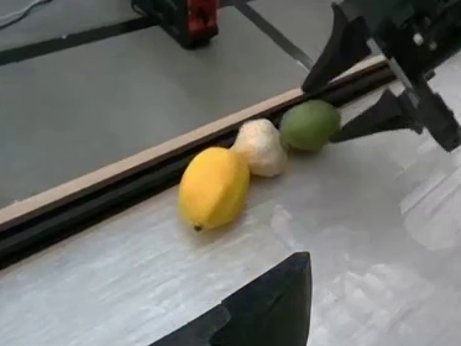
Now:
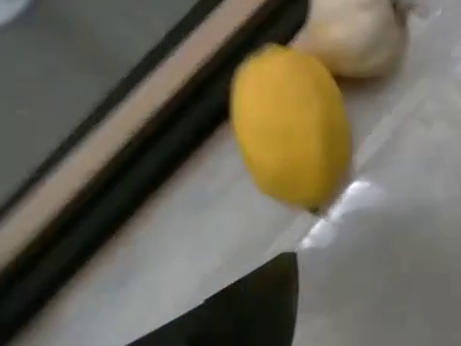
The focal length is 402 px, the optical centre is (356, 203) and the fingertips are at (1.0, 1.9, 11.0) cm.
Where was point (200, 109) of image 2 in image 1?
[139, 182]
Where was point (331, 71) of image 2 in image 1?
[249, 167]
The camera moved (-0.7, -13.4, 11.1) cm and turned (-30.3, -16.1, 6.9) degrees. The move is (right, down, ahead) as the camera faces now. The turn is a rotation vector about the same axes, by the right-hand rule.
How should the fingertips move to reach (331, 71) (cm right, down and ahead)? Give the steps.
In image 1: (249, 167)
Lens distortion: small
Corrected for the turn = (249, 167) rotated by (30.3, 16.1, -6.9) degrees = (338, -67)
Disparity in y = -67 - 71 = -138 px
Pixels from centre = -67 - 203 = -270 px
Depth = (focal length * move down - pixels from centre * move ahead) / disparity = (402 * (-13.4) - (-270) * 11.1) / (-138) = (-5386.8 - (-2997)) / (-138) = -2389.8 / (-138) = 17.3 cm
Right of the camera = (x - centre x) * depth / focal length = (331 - 356) * 17.3 / 402 = -1.1 cm
Down from the camera = (y - centre y) * depth / focal length = (71 - 203) * 17.3 / 402 = -5.7 cm
From the fingertips = (right, down, depth) - fingertips = (-1.1, -5.7, 17.3) - (1.0, 1.9, 11.0) = (-2.1, -7.6, 6.3) cm
Would the fingertips close on that exact spot? no
